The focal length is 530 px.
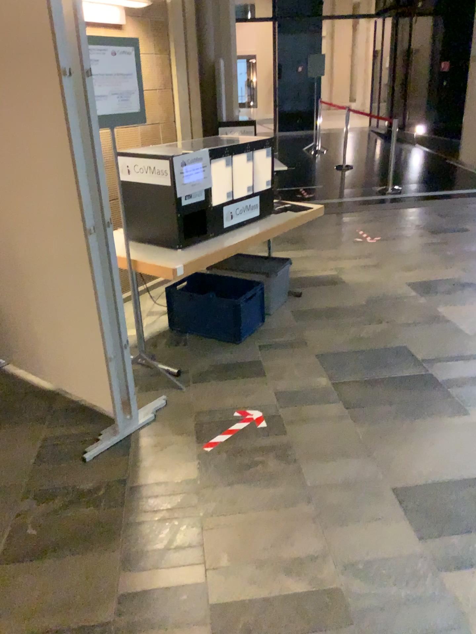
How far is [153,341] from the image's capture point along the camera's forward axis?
352 centimetres

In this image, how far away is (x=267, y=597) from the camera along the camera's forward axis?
1.75 m

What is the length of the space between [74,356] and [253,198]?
1.63 metres

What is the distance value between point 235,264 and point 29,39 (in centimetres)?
224

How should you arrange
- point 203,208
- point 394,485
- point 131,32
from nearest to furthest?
point 394,485, point 203,208, point 131,32

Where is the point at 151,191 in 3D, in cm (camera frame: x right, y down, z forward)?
(-48, -66, 293)

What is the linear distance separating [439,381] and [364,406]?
52 centimetres

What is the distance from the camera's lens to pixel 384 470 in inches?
90.5

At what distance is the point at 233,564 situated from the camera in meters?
1.88

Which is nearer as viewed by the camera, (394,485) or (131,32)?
(394,485)

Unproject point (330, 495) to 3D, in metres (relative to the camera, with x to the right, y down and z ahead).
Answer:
(0.38, 0.76, 2.17)

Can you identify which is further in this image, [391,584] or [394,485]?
[394,485]

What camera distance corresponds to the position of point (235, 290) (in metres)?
3.67

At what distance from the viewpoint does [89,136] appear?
7.20ft

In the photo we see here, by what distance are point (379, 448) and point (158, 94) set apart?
10.7 feet

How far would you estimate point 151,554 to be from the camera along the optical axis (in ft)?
6.34

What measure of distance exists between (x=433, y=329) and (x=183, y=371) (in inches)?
67.9

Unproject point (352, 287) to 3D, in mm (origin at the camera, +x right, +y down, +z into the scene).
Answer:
(951, -188, 4359)

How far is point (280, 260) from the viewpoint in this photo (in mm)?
4012

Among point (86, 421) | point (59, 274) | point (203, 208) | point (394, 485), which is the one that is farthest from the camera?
point (203, 208)

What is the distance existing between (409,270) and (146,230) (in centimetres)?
263

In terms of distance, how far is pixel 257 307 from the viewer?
11.9 ft

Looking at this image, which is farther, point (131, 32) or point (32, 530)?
point (131, 32)
